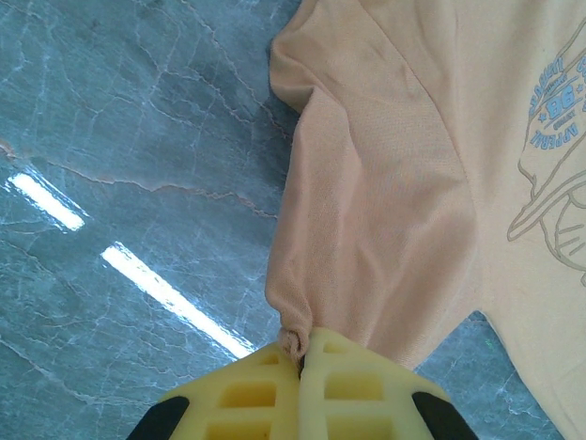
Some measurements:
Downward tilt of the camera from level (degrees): 67
